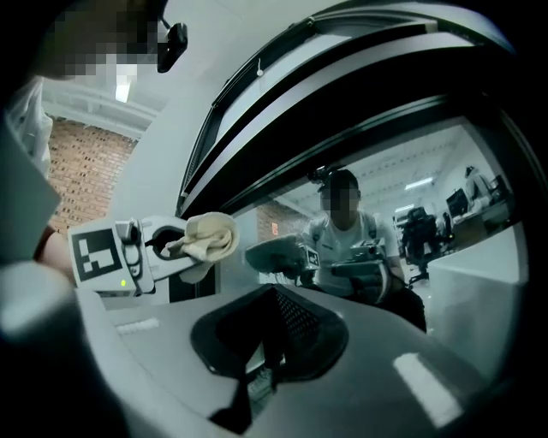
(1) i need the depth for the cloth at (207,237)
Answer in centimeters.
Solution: about 16.7 cm
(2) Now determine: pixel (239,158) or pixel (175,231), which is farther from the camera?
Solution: pixel (239,158)
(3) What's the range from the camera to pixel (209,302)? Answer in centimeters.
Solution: about 6.3 cm
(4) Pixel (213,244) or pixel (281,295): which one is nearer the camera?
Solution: pixel (281,295)
